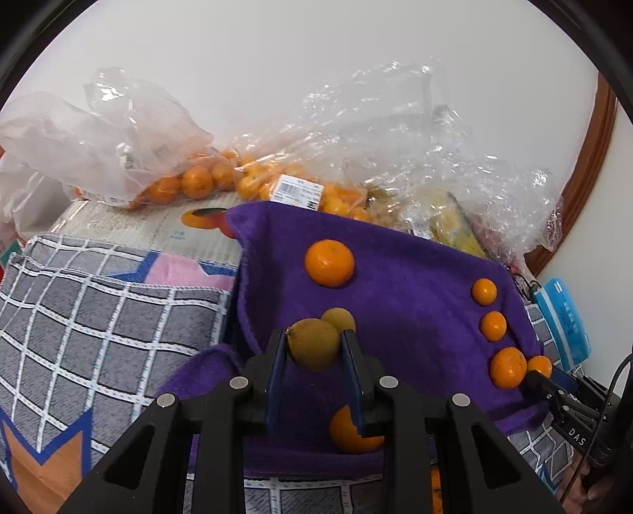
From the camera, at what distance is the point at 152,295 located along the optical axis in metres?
0.157

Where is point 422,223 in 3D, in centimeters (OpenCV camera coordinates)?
(13.5, -6.3, 27.5)

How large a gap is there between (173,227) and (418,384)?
26.3 cm

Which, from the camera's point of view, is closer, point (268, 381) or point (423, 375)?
point (268, 381)

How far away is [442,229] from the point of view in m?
0.281

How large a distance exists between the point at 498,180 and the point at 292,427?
1.142 feet

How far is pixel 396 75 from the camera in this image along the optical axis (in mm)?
180

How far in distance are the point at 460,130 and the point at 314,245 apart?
1.048ft

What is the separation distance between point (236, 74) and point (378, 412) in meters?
0.370

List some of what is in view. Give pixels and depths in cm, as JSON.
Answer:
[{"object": "purple towel", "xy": [415, 300], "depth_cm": 22.5}, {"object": "orange", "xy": [328, 263], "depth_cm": 19.2}, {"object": "brownish-green fruit", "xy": [313, 343], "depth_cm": 10.9}]

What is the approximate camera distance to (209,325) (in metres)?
0.153

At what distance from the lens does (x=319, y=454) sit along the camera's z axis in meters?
0.091

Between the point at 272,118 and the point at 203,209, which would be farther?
the point at 272,118

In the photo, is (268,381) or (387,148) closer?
(268,381)

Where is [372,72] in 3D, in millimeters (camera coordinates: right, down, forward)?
(63, -214, 185)

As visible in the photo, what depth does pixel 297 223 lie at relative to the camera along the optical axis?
0.720 feet

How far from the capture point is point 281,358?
9.7 cm

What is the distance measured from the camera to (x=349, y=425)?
0.108m
